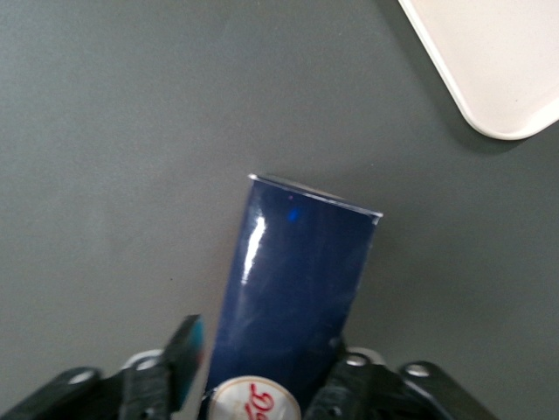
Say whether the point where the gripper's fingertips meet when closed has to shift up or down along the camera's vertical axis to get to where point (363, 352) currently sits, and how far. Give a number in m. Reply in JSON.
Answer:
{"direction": "down", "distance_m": 0.038}

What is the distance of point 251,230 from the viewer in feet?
0.341

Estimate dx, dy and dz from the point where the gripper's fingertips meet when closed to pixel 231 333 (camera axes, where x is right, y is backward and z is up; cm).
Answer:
(-0.4, 5.7, 1.5)

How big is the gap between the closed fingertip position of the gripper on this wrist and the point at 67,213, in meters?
0.138

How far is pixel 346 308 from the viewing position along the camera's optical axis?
10.6cm

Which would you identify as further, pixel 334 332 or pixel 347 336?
pixel 347 336

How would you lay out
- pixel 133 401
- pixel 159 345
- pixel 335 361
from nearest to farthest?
pixel 133 401 → pixel 335 361 → pixel 159 345

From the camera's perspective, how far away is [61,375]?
0.342ft

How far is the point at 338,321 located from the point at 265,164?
4.80 inches

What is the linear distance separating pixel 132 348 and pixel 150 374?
0.129 m

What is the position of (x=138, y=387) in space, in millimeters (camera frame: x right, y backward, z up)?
(-42, -98, -50)

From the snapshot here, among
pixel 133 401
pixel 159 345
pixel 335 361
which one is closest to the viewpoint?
pixel 133 401

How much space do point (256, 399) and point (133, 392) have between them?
3.6 cm

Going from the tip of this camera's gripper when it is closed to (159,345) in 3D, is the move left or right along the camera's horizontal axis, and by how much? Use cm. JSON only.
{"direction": "left", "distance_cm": 6.8}

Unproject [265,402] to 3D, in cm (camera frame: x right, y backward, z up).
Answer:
(-0.5, -10.5, -5.8)

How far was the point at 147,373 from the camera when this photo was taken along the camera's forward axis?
10.9cm

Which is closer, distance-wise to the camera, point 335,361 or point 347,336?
point 335,361

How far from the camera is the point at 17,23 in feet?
0.632

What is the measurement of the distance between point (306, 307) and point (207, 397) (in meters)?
0.045

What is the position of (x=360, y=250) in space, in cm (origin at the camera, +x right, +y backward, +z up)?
(2.4, -10.3, -1.1)

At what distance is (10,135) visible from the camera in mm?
200

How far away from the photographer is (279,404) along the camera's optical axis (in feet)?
0.345

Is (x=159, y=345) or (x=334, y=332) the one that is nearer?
(x=334, y=332)

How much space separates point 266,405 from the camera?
0.344 ft

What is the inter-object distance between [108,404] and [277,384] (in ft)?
0.168

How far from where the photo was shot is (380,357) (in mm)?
222
